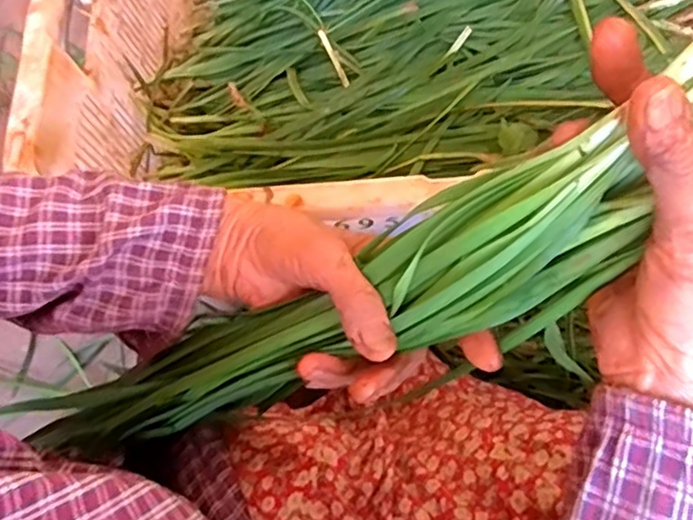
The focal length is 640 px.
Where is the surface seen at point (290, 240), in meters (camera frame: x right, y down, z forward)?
(-0.027, -0.010, 0.319)

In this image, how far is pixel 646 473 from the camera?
0.728 feet

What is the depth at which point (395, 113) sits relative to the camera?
22.57 inches

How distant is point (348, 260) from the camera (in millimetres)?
305

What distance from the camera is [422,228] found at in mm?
281

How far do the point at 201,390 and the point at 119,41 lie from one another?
484 mm

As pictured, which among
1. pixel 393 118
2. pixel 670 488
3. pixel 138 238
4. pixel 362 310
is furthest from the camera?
pixel 393 118

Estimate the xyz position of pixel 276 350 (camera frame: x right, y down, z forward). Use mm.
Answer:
(-34, 45, 331)

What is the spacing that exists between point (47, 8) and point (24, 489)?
49.7 cm

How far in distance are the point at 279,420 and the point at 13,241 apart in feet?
0.62

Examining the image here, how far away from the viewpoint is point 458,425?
0.43 metres

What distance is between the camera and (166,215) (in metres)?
0.33

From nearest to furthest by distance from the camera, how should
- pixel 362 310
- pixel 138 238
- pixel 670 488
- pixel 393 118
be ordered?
pixel 670 488 → pixel 362 310 → pixel 138 238 → pixel 393 118

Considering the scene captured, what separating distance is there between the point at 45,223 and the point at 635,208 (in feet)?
0.91

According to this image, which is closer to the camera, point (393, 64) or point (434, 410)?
point (434, 410)

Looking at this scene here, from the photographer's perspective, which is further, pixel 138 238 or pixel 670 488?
pixel 138 238

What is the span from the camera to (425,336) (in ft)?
0.97

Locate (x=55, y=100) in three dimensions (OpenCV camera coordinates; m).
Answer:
(-0.240, -0.133, 0.554)

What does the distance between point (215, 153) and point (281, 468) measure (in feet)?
1.15

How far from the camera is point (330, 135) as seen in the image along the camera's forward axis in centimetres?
59.1

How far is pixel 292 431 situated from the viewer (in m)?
0.41

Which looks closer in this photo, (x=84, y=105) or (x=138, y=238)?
(x=138, y=238)
